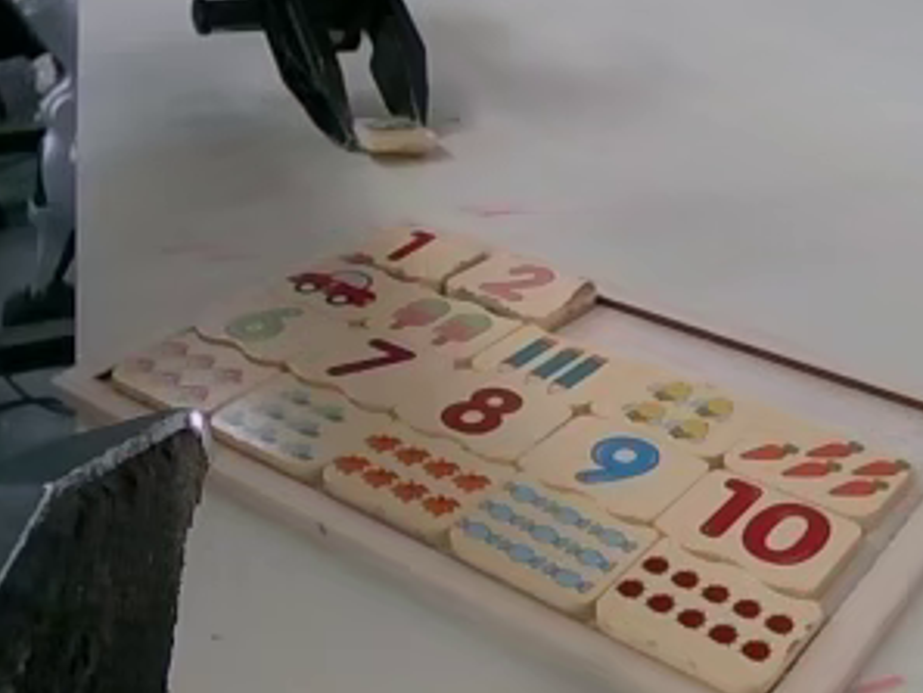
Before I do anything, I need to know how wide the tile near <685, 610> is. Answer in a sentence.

The true width of the tile near <685, 610> is 1.4 in.

